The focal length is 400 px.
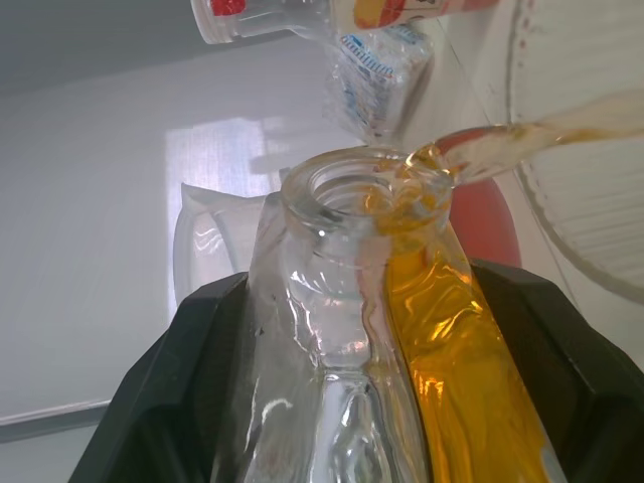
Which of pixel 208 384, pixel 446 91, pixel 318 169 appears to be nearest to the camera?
pixel 208 384

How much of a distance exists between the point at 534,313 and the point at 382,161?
0.158ft

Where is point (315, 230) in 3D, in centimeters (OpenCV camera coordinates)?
(-0.1, -0.2, 8.2)

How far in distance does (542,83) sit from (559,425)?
215mm

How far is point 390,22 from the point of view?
0.262 metres

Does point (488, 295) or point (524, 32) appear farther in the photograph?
point (524, 32)

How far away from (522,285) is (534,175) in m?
0.202

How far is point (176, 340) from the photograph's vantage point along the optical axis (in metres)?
0.066

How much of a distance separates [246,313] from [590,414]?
0.062 metres

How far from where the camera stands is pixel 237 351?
0.077 metres

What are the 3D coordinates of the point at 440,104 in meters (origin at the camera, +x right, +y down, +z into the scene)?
(0.118, -0.138, 0.394)

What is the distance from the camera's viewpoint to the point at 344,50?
0.433 metres

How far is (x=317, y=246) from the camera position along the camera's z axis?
0.083 meters

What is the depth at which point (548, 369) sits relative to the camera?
6.4cm

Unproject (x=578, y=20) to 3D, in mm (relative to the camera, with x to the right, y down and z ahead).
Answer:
(122, -106, 186)

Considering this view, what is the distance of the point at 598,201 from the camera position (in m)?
0.197

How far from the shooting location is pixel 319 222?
8.2 centimetres

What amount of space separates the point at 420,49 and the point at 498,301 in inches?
14.75

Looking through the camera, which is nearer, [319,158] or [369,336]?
[369,336]

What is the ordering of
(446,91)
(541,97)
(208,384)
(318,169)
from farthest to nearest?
(446,91) → (541,97) → (318,169) → (208,384)

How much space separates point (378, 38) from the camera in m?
0.400

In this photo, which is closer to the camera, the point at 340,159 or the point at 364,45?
the point at 340,159
